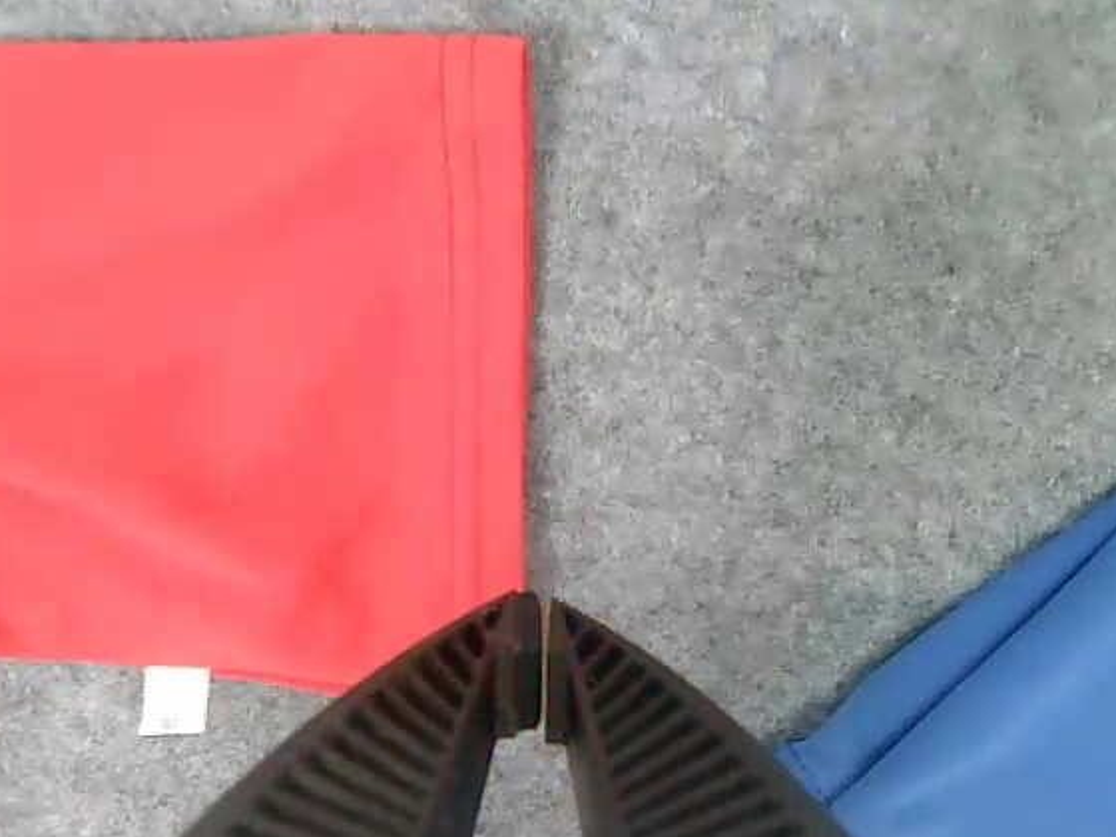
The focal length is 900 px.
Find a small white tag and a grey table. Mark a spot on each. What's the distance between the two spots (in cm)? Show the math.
Small white tag: pixel (174, 700), depth: about 23.1 cm
Grey table: pixel (839, 293), depth: about 23.2 cm
Gap in the image plane: about 20.0 cm
Depth gap = 23.2 - 23.1 = 0.1 cm
Total distance = sqrt(gap in the image plane^2 + depth gap^2) = sqrt(20.0^2 + 0.1^2) = 20.0 cm
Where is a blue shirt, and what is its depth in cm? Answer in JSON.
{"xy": [1061, 732], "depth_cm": 23.8}
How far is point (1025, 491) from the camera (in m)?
0.247
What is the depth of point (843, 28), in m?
0.220
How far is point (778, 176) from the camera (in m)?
0.225
